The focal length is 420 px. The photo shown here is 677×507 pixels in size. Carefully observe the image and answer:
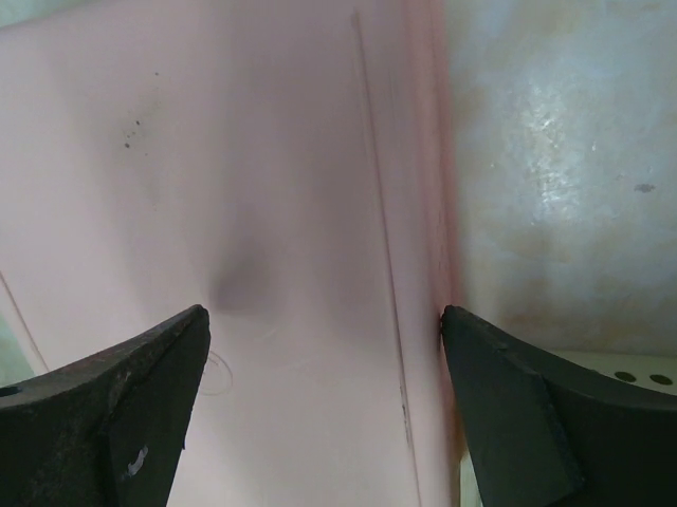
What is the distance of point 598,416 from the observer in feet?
0.21

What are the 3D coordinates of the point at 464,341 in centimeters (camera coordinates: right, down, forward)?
(3.8, 2.6, 12.6)

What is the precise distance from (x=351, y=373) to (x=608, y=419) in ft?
0.35

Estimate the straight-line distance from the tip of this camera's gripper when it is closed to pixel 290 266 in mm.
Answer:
22

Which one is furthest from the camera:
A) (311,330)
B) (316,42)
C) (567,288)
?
(567,288)

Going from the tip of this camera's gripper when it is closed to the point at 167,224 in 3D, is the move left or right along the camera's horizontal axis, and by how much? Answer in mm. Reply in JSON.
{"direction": "left", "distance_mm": 62}

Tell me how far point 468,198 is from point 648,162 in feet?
0.25

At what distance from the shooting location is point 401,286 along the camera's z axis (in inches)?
5.97

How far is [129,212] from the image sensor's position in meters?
0.16

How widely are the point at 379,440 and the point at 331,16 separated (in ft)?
0.52

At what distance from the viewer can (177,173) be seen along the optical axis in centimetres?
15.2

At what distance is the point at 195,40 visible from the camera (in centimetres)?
14.0

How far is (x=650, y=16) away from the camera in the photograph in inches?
6.08

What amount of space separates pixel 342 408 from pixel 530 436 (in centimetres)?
9.3

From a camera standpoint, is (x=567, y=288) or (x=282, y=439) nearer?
(x=282, y=439)

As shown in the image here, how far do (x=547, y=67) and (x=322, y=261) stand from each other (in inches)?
4.82

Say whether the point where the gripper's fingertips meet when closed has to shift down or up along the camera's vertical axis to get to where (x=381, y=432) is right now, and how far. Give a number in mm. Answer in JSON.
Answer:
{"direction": "down", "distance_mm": 51}

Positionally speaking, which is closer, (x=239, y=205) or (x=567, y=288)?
(x=239, y=205)

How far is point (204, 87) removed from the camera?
0.465 ft

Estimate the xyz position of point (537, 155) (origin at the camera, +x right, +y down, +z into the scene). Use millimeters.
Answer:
(89, -45, 183)

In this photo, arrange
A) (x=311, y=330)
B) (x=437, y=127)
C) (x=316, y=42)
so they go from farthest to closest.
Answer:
(x=437, y=127) → (x=311, y=330) → (x=316, y=42)

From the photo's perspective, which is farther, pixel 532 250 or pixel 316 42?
pixel 532 250

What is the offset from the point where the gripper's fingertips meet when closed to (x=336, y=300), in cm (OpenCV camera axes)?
(0.3, -0.4, 0.5)

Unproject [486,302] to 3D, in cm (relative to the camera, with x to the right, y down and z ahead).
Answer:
(7.8, 2.4, 21.9)

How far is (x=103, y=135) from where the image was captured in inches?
6.18

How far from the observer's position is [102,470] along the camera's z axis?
7.9 centimetres

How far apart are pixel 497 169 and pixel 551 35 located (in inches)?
2.21
